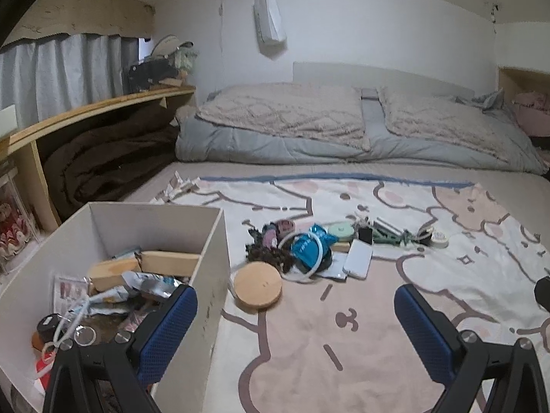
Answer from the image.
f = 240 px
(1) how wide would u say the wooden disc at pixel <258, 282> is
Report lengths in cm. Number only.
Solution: 6.5
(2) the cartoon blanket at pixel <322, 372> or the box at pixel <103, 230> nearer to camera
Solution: cartoon blanket
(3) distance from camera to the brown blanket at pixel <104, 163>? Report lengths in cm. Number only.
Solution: 45.3
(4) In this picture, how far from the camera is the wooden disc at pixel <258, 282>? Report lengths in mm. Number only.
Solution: 309
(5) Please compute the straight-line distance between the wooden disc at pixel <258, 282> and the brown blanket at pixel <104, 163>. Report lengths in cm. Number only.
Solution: 51.9
